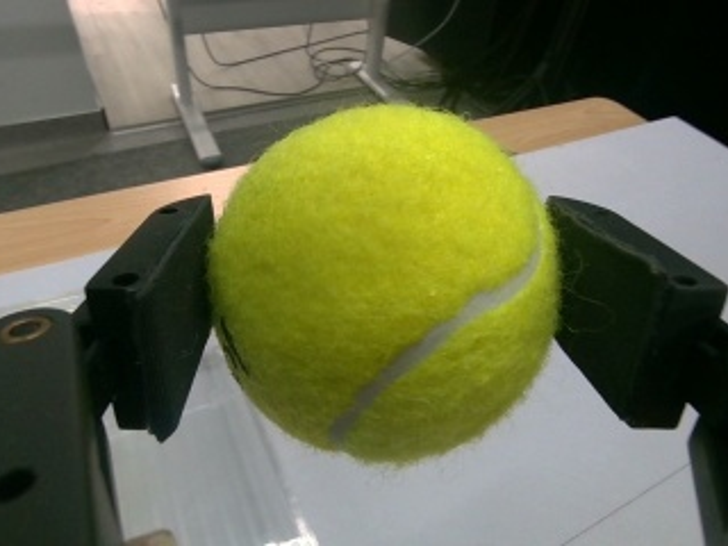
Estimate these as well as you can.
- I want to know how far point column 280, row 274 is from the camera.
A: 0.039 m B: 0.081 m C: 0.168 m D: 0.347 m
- B: 0.081 m
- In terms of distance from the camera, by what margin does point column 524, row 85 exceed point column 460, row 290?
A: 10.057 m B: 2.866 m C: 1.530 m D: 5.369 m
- C: 1.530 m
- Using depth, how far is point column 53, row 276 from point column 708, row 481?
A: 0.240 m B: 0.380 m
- B: 0.380 m
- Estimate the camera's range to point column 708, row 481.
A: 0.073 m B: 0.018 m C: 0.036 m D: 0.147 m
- A: 0.073 m
